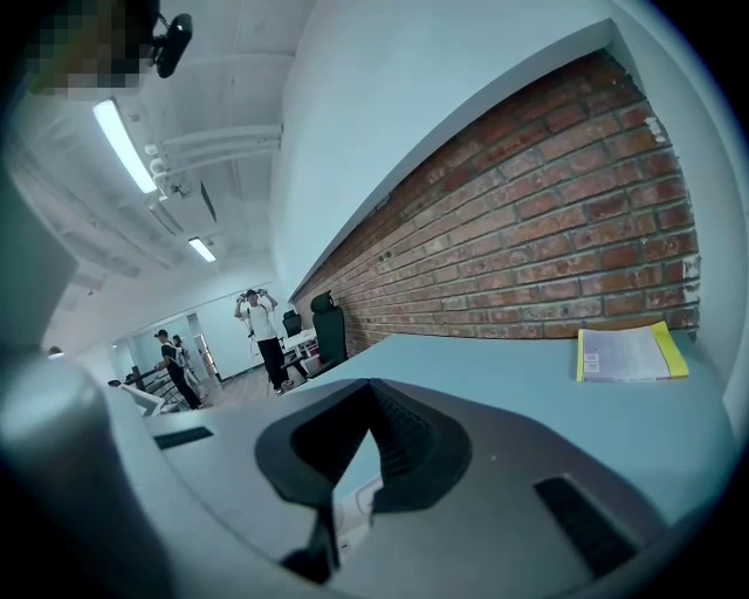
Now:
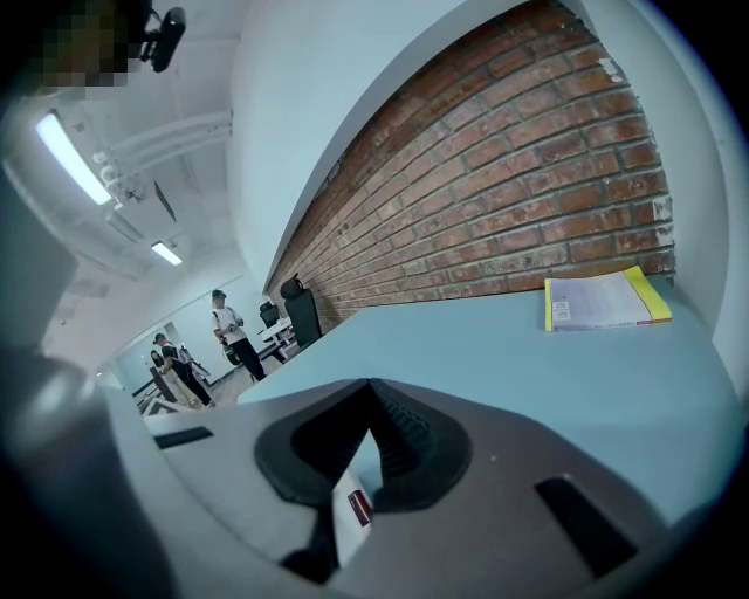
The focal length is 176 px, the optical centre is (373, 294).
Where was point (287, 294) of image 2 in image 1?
[317, 308]
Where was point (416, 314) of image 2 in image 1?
[451, 349]
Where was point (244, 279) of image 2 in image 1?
[272, 284]
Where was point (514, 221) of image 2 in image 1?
[556, 273]
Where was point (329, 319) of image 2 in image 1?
[354, 339]
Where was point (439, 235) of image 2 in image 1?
[483, 277]
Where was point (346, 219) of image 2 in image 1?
[390, 247]
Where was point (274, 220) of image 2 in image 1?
[315, 237]
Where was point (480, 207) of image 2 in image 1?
[526, 256]
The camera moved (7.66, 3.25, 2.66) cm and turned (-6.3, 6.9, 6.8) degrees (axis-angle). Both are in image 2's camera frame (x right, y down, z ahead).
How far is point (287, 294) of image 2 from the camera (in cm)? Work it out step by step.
In image 1: (317, 308)
Lens distortion: small
With the camera's turn undone = (317, 308) rotated by (6.3, -6.9, -6.8) degrees = (294, 297)
Shift in x = 294 − 287 = 7 px, too small to triangulate
Estimated depth ≈ 146.0 cm
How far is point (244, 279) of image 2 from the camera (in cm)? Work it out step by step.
In image 1: (272, 284)
Lens distortion: too large to triangulate
Estimated depth ≈ 388.5 cm
